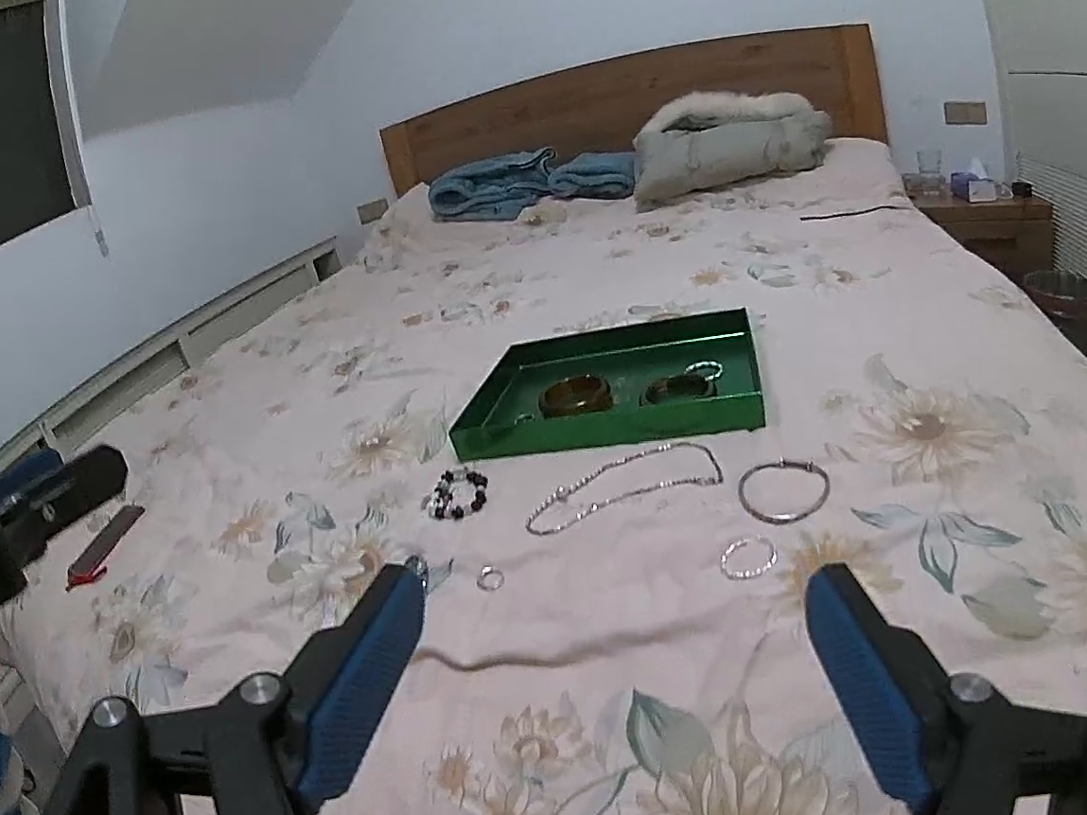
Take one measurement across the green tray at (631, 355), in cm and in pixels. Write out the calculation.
True size ≈ 31.2 cm
Edges: (468, 403), (758, 367)
Apparent size = sqrt((758 - 468)^2 + (403 - 367)^2) = 292 px
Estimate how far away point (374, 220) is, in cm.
227.3
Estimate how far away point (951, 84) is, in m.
1.505
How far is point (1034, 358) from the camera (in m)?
0.476
